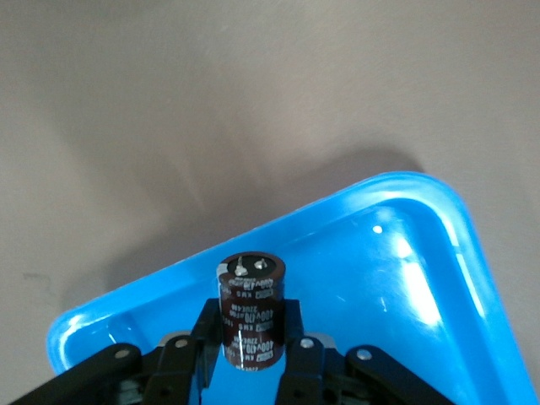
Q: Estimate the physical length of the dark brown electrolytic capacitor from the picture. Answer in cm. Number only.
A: 5.1
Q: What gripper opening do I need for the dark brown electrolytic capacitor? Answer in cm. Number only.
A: 2.7
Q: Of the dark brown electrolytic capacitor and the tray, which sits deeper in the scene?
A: tray
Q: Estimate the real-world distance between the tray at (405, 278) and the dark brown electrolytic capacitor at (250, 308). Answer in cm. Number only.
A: 11.3
